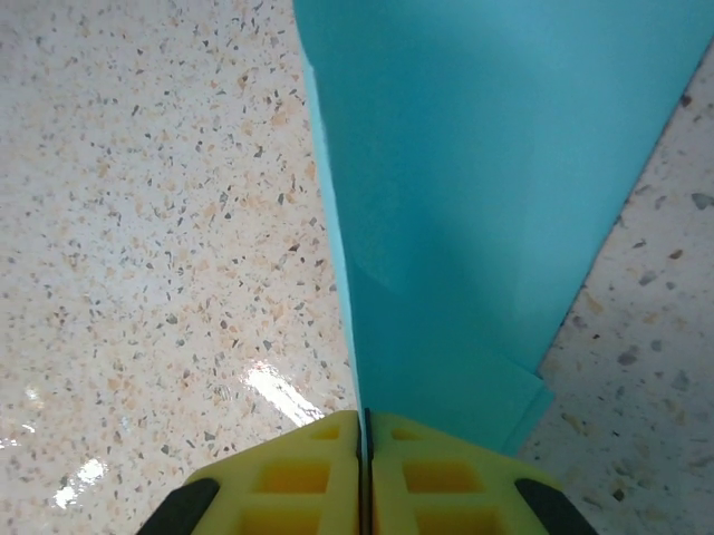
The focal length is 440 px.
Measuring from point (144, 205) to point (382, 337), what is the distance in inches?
3.79

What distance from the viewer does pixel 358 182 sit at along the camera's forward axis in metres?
0.115

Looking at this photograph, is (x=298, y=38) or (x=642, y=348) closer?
(x=642, y=348)

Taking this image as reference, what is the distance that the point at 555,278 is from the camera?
0.311ft

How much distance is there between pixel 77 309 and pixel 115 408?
0.040 meters

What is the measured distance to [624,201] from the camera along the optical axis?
0.091m

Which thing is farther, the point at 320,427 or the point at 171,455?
the point at 171,455

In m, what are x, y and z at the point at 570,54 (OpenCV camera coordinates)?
(0.047, -0.049, 0.097)

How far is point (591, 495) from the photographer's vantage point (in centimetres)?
8.9

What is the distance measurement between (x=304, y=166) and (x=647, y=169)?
0.274ft

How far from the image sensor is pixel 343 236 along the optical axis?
11.5cm

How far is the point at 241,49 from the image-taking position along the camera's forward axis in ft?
0.451

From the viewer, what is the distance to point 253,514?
56 millimetres

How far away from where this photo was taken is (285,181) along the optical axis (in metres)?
0.126

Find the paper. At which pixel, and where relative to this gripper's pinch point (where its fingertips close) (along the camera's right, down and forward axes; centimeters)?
(469, 167), offset (2.5, -6.0, 1.1)

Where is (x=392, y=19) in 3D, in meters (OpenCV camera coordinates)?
(0.009, -0.069, 0.118)

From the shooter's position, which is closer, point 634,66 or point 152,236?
point 634,66

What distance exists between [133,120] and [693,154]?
0.541ft
